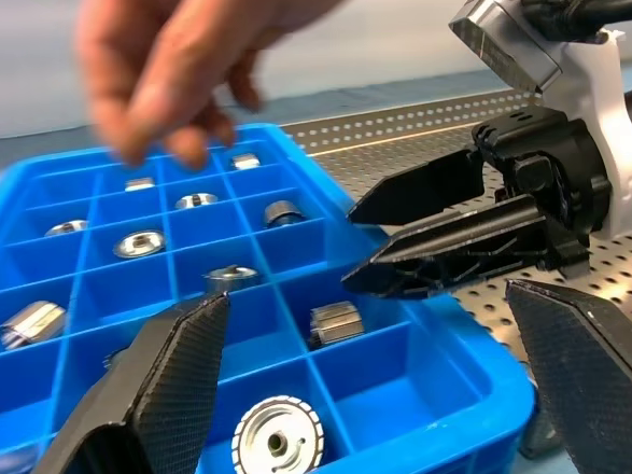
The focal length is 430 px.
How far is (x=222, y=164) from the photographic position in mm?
371

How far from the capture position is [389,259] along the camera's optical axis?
15.3cm

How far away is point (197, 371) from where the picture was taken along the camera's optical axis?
8.3 centimetres

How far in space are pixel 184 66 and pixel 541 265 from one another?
0.142 metres

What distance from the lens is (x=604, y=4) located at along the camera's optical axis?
0.409 ft

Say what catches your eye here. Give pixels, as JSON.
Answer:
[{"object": "shiny ring-like rollers", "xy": [277, 444]}]

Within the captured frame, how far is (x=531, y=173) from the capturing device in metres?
0.161

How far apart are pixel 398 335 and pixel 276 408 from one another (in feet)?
0.205

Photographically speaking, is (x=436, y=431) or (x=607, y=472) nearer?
(x=607, y=472)

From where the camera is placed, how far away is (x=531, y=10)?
144mm

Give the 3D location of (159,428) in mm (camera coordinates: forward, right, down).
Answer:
(66, -25, 30)

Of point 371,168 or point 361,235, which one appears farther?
point 371,168

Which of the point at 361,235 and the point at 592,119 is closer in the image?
the point at 592,119

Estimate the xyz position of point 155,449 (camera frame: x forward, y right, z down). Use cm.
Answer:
(6.5, -2.5, 3.3)

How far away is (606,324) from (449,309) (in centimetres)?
10.1

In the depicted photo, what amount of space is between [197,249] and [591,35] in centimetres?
20.6

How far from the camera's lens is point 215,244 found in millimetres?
248

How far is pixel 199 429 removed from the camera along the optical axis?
8.2 centimetres
